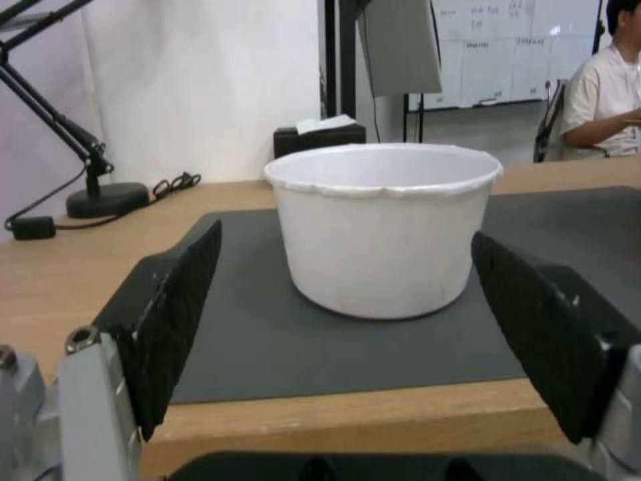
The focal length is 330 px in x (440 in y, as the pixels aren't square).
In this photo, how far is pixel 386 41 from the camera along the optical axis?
1761mm

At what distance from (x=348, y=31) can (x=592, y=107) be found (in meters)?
1.67

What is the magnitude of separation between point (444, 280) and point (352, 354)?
0.09m

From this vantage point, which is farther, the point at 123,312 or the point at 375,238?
the point at 375,238

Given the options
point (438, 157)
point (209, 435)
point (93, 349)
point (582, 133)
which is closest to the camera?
point (93, 349)

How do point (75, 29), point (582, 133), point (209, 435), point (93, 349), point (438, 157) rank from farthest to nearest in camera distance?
point (582, 133), point (75, 29), point (438, 157), point (209, 435), point (93, 349)

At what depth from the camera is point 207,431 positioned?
0.21 metres

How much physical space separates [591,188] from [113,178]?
3.337 feet

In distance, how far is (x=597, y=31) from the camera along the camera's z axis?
2706mm

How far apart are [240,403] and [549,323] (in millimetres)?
189

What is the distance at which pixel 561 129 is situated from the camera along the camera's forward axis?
1.84 meters

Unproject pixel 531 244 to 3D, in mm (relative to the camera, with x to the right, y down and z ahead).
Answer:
(265, 2, 406)

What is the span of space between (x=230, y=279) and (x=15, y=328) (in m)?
0.20

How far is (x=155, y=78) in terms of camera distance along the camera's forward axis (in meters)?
0.74

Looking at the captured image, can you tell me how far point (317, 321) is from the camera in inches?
11.49

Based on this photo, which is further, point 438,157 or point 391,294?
point 438,157

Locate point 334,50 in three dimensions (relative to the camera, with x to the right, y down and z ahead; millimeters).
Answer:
(56, -595, 1348)

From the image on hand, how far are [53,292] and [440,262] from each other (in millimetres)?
403

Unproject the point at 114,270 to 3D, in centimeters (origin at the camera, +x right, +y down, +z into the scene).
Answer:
(-25.3, 2.6, 39.6)

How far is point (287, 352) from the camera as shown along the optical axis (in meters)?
0.26

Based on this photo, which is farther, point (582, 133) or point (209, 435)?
point (582, 133)

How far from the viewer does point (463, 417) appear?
0.21 meters

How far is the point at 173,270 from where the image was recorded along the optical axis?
9.4cm
